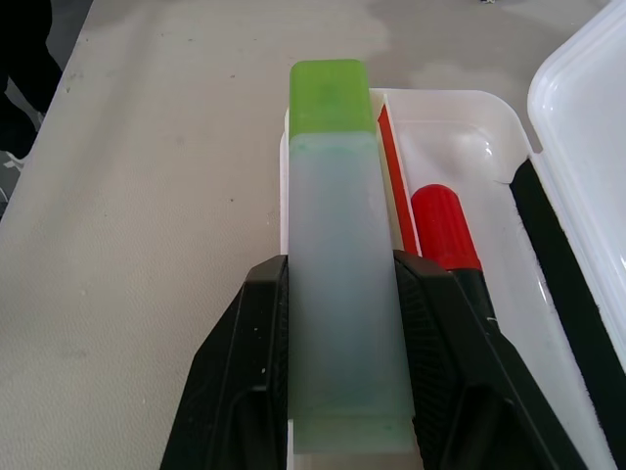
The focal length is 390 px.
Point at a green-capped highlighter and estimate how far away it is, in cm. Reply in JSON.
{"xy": [350, 401], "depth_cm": 7.4}
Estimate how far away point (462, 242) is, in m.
0.130
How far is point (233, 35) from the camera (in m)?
0.196
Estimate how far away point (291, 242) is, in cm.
9.3
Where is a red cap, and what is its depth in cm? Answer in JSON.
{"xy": [444, 235], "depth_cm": 12.9}
